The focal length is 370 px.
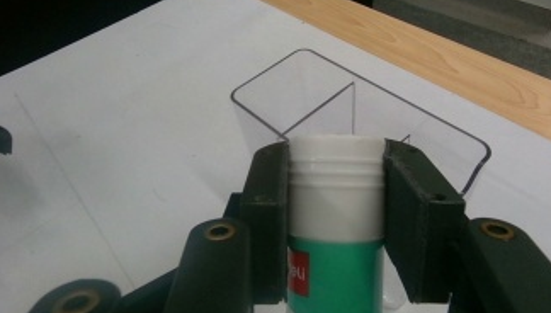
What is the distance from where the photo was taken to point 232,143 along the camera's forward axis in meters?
0.329

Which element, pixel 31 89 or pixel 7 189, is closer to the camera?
pixel 7 189

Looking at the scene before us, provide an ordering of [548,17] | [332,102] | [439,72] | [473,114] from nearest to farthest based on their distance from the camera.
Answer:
[332,102]
[473,114]
[439,72]
[548,17]

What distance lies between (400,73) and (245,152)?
0.569ft

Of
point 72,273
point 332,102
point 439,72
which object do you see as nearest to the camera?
point 332,102

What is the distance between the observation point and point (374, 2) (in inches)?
65.68

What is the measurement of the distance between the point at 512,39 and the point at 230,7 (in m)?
1.351

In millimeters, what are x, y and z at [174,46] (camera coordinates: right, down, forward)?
(-118, -129, 440)

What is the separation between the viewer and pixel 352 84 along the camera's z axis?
214mm

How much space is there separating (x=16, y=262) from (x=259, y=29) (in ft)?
1.067

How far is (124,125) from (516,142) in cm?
34.8

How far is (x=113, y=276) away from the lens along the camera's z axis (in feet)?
0.871

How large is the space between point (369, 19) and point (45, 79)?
0.391 metres

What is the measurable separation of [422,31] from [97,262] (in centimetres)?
40.9

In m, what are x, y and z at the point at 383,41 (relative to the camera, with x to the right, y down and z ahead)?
(0.128, -0.136, 0.427)

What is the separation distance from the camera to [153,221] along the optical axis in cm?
28.9

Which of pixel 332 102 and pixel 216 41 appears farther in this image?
pixel 216 41

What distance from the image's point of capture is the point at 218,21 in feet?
1.524

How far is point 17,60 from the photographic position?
2.463ft

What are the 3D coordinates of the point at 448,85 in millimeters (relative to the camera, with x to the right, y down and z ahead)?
(177, -72, 365)

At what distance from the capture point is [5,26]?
71.5cm

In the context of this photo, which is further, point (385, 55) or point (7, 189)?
point (385, 55)

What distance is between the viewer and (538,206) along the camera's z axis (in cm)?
24.6
